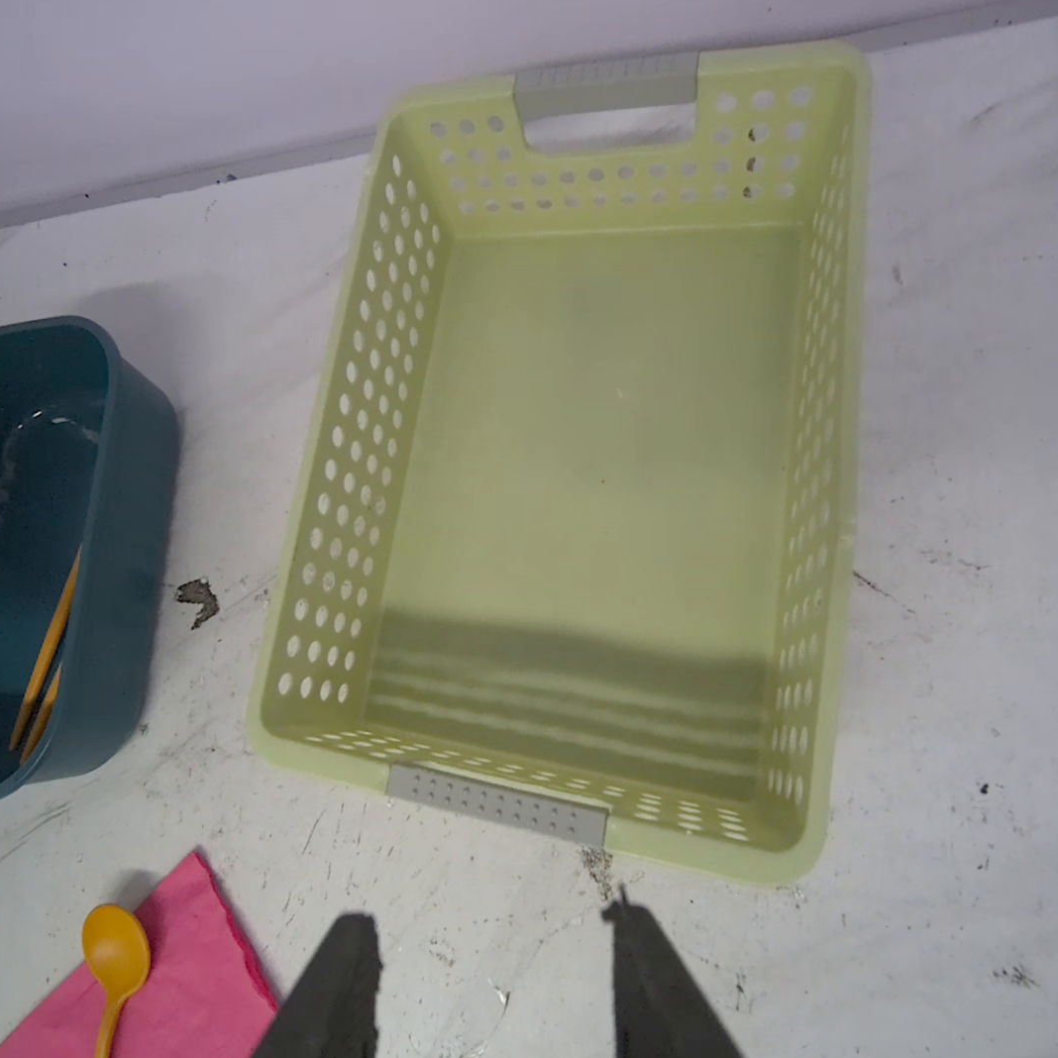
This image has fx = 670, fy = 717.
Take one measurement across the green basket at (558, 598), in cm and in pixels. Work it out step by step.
Actual size: about 29.2 cm
Edge pixels: (533, 825), (608, 66)
Size in the image = sqrt((608 - 533)^2 + (825 - 66)^2) = 763 px
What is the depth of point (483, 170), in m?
0.34
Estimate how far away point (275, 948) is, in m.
0.33
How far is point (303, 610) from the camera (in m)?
0.29
